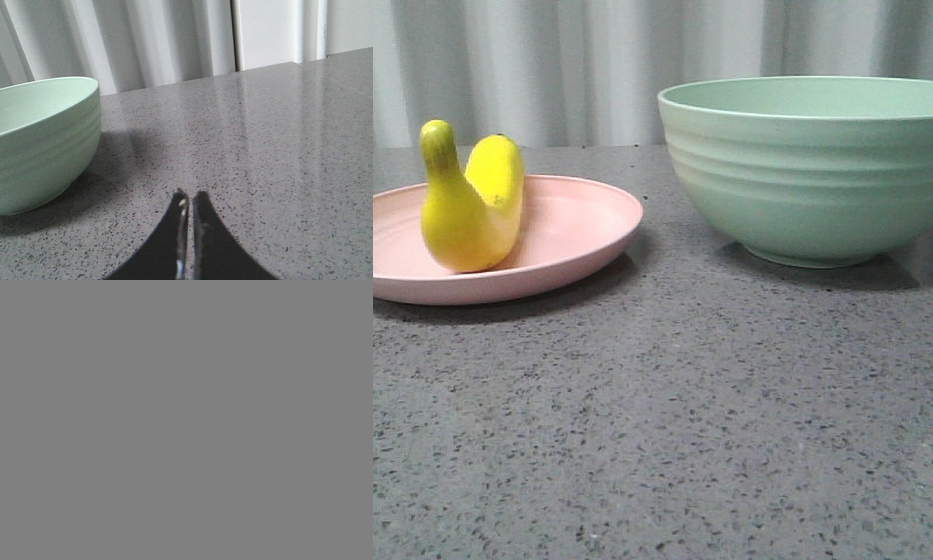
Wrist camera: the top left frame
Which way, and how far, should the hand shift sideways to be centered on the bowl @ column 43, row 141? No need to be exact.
Should be 11 cm to the left.
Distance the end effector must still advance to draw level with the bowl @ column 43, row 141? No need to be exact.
Something like 11 cm.
